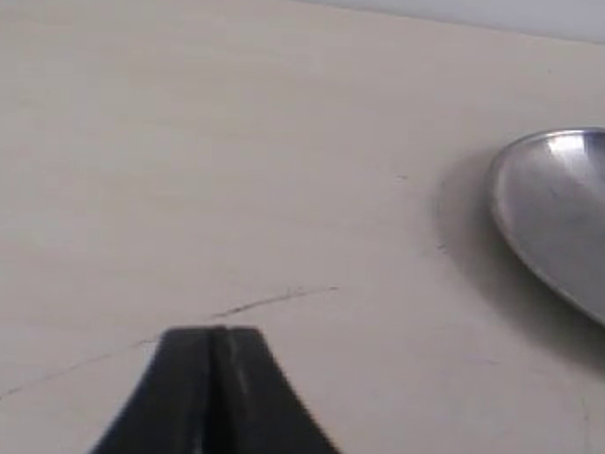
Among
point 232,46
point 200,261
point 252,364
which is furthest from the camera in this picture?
point 232,46

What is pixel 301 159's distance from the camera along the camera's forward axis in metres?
0.49

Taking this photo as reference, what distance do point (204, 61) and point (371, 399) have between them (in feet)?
0.95

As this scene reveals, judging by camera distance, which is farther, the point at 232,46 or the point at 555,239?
the point at 232,46

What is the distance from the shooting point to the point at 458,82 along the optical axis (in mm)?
603

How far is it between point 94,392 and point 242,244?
116 millimetres

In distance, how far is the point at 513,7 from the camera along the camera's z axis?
2.230 ft

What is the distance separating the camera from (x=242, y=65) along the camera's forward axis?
1.880ft

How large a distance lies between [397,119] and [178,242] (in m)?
0.20

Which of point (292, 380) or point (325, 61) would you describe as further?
point (325, 61)

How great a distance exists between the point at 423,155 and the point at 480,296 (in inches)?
4.74

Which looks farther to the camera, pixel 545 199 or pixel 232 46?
pixel 232 46

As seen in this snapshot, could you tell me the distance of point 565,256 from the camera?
46.3cm

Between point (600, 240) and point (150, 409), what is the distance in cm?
42.8

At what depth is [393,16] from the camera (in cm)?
67.9

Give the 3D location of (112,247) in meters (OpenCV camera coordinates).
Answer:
(-0.091, 0.010, 0.405)

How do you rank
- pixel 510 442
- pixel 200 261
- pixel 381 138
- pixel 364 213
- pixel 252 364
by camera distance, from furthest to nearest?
pixel 381 138
pixel 364 213
pixel 200 261
pixel 510 442
pixel 252 364

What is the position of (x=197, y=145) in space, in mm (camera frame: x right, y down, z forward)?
(-60, -47, 487)

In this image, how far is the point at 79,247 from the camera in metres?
0.40

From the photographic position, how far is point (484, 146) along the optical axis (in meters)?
0.54

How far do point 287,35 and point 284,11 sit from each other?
4.5 centimetres

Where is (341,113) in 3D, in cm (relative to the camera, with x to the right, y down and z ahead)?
(2.5, -7.2, 54.4)

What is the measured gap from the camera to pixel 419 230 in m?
0.46
